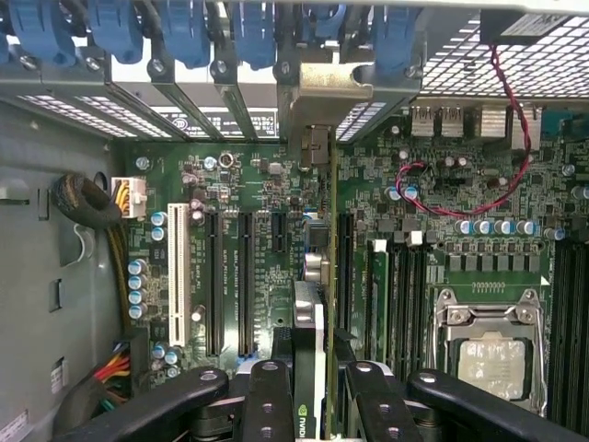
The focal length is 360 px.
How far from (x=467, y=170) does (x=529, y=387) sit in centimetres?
14.7

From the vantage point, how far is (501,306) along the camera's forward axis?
23.1 centimetres

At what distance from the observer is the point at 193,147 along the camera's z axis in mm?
225

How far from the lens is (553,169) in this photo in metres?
0.232

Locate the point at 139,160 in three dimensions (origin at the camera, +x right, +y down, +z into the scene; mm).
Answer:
(-96, -40, 223)

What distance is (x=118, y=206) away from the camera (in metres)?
0.188

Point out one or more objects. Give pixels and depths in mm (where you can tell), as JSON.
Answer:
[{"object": "green motherboard", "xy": [433, 166], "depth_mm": 227}, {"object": "thin dark gpu card", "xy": [311, 308]}]

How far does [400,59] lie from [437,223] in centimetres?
14.5

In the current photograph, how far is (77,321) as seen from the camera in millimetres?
185

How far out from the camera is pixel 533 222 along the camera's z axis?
0.232 metres

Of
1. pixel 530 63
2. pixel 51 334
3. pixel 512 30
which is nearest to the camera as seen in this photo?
pixel 512 30

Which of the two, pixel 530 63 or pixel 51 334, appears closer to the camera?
pixel 530 63

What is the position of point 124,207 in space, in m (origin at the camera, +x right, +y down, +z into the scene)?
(-0.093, -0.010, 0.198)

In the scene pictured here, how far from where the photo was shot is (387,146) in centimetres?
22.7

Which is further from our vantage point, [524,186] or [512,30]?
[524,186]

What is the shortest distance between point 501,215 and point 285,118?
157 millimetres

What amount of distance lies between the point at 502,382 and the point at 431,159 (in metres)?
0.151

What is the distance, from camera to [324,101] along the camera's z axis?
122mm
